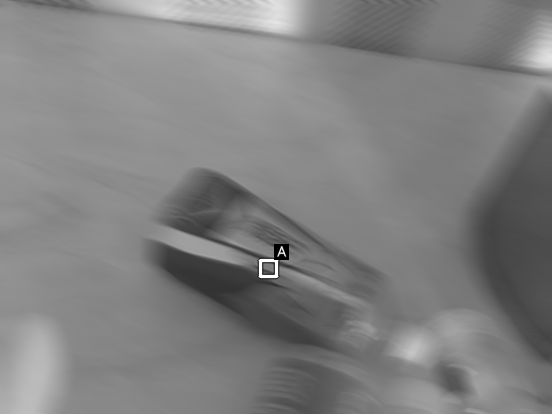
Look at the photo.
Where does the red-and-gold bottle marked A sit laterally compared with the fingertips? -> 3.2 centimetres left
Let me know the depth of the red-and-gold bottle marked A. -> 31.7 centimetres
